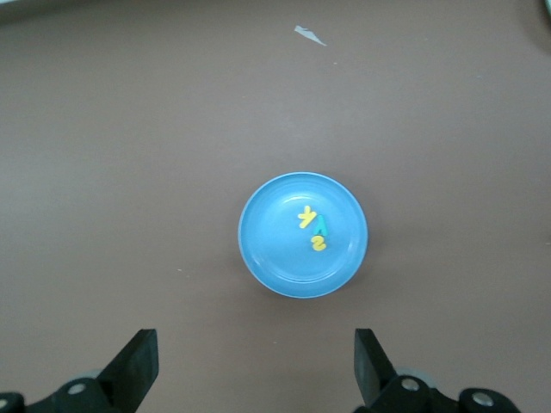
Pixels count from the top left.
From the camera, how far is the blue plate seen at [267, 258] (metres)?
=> Roughly 0.536 m.
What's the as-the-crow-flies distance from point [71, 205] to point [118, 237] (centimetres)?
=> Looks like 9.9 cm.
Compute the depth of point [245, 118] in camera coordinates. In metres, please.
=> About 0.527 m.
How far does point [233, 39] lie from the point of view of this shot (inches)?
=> Approximately 20.3 in.
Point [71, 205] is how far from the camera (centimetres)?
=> 56.7 cm from the camera.
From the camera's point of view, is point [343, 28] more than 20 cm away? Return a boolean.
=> True
